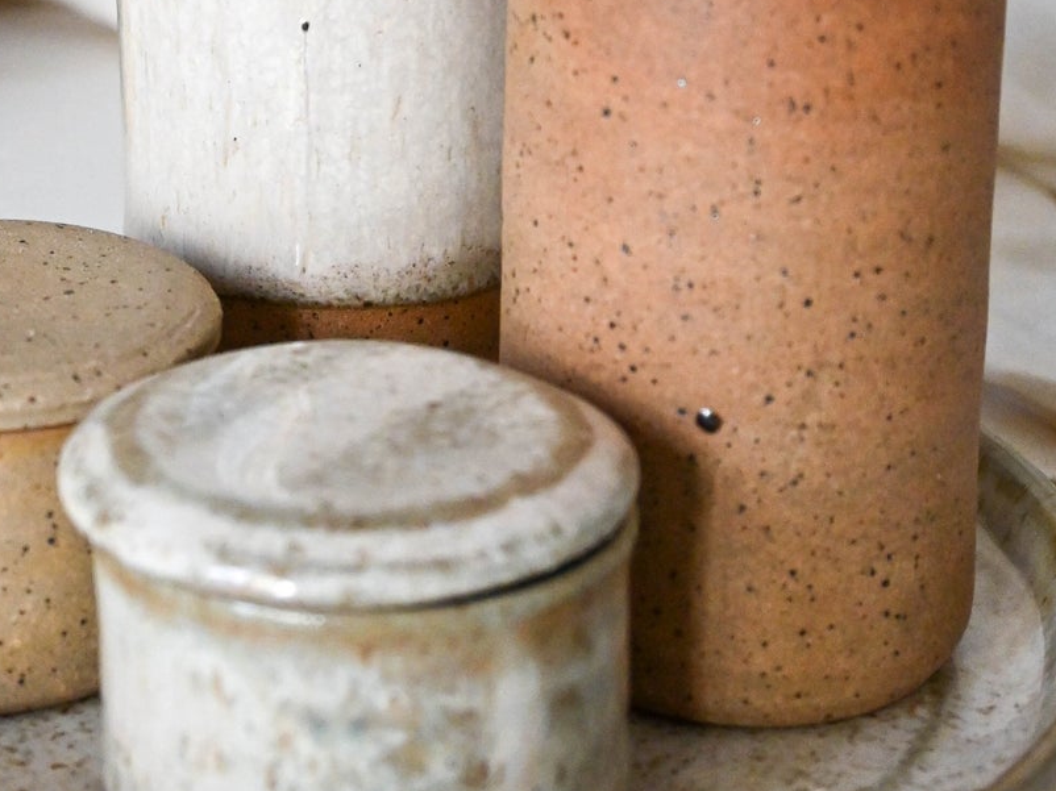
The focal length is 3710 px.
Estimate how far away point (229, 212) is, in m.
0.619
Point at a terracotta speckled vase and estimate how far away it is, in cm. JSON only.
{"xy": [764, 112], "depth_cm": 54.1}
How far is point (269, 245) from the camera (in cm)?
61.8
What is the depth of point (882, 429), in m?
0.555
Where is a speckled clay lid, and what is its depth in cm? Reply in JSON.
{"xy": [345, 473], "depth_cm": 51.0}
